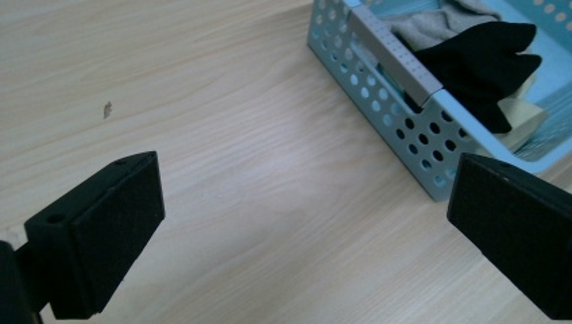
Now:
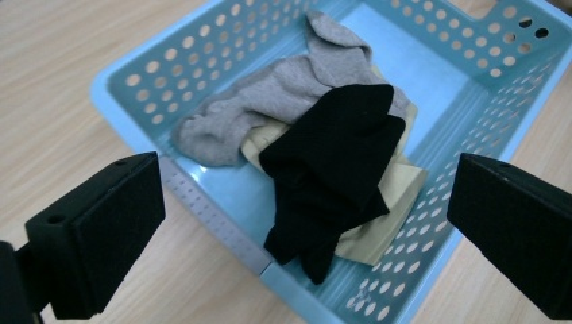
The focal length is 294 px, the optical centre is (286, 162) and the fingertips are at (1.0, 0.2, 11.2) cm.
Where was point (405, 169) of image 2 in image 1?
[527, 106]
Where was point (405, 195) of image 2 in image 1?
[525, 124]
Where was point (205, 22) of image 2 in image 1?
out of view
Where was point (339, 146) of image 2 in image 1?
[487, 51]
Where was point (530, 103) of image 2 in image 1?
out of view
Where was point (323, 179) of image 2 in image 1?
[473, 67]
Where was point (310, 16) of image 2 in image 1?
out of view
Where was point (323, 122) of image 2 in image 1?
[473, 36]
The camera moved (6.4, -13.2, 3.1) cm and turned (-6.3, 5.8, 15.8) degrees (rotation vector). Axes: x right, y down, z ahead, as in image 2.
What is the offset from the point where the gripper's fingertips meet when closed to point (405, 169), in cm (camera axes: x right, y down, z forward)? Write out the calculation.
In image 1: (527, 106)
Lens distortion: small
Without the rotation = (527, 106) rotated by (6.3, -5.8, -15.8) degrees = (462, 19)
Shift in y = 19 - 169 = -150 px
Pixels from centre = 19 - 162 = -143 px
Depth = (focal length × move down - pixels from centre × move ahead) / shift = (294 × (-13.2) - (-143) × 3.1) / (-150) = (-3880.8 - (-443.3)) / (-150) = -3437.5 / (-150) = 22.9 cm
Right of the camera = (x - centre x) × depth / focal length = (405 - 286) × 22.9 / 294 = 9.3 cm
Down from the camera = (y - centre y) × depth / focal length = (169 - 162) × 22.9 / 294 = 0.5 cm
Offset = (right, down, depth) - fingertips = (9.3, 0.5, 22.9) - (1.0, 0.2, 11.2) = (8.3, 0.3, 11.7) cm
If I closed now, would that point be between the fingertips? no
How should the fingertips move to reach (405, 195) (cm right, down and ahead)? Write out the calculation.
In image 1: (525, 124)
Lens distortion: small
Without the rotation = (525, 124) rotated by (6.3, -5.8, -15.8) degrees = (464, 37)
Shift in y = 37 - 195 = -158 px
Pixels from centre = 37 - 162 = -125 px
Depth = (focal length × move down - pixels from centre × move ahead) / shift = (294 × (-13.2) - (-125) × 3.1) / (-158) = (-3880.8 - (-387.5)) / (-158) = -3493.3 / (-158) = 22.1 cm
Right of the camera = (x - centre x) × depth / focal length = (405 - 286) × 22.1 / 294 = 8.9 cm
Down from the camera = (y - centre y) × depth / focal length = (195 - 162) × 22.1 / 294 = 2.5 cm
Offset = (right, down, depth) - fingertips = (8.9, 2.5, 22.1) - (1.0, 0.2, 11.2) = (7.9, 2.3, 10.9) cm
If I closed now, would that point be between the fingertips? no
